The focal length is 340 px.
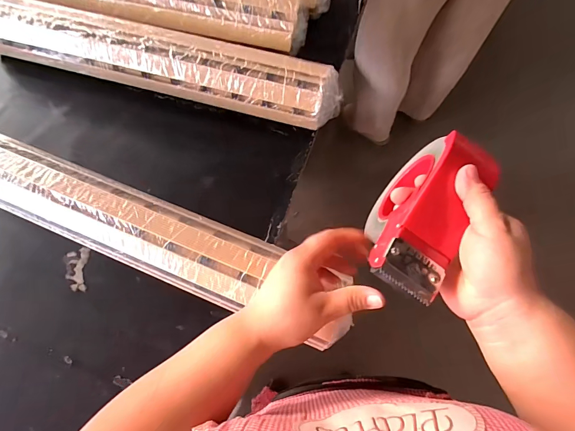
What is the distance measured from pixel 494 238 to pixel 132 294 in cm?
45.1

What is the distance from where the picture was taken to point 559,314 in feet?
0.867

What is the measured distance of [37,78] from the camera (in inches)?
25.72

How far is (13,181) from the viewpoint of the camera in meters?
0.453

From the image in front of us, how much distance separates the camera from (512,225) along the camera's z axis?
10.96 inches

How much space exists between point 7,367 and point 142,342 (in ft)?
0.604

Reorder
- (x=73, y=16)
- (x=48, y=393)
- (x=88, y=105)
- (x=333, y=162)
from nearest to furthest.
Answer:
(x=48, y=393), (x=73, y=16), (x=88, y=105), (x=333, y=162)

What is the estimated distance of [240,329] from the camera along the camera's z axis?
296 millimetres

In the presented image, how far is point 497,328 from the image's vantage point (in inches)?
10.80

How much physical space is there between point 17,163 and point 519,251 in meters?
0.574

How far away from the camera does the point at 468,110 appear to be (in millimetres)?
2432

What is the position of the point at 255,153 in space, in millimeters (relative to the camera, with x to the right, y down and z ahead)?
(-53, -100, 578)

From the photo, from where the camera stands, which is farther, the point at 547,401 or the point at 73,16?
the point at 73,16

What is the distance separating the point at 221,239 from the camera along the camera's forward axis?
0.415m

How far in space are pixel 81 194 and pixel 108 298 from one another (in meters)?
0.152

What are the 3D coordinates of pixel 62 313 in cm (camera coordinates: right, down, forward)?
(-32.0, 14.0, 47.1)

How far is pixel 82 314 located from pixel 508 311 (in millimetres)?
511

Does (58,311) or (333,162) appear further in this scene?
(333,162)

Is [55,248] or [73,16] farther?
[73,16]

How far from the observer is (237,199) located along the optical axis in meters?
0.540

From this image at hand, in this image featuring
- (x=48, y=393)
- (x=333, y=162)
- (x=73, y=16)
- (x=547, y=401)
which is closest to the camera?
(x=547, y=401)

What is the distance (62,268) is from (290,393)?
0.370 m

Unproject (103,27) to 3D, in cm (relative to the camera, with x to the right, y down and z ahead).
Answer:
(-28.3, -28.5, 55.0)
